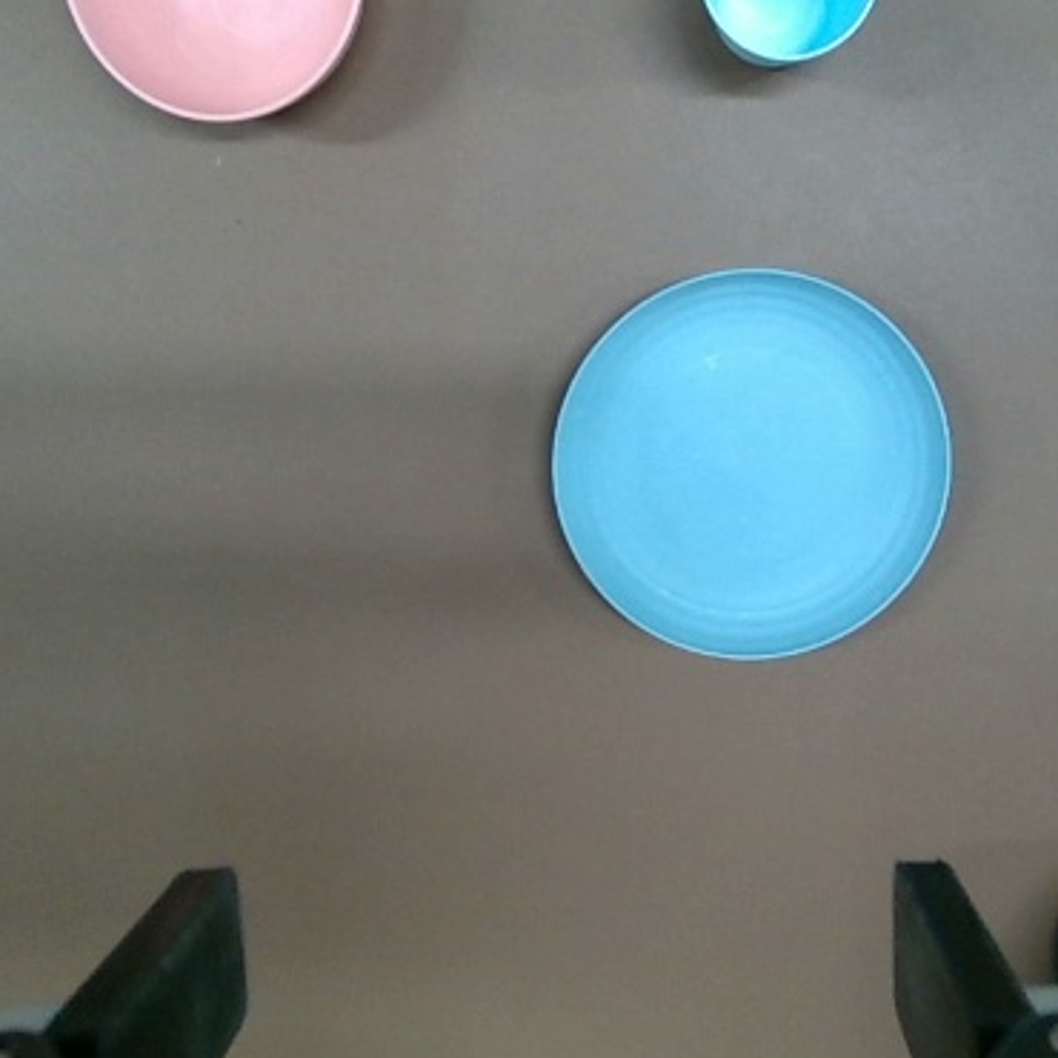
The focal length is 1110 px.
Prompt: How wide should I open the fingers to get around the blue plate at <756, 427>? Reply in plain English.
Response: 20.4 centimetres wide.

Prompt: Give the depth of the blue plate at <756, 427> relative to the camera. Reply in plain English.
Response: It's roughly 57.6 centimetres from the lens.

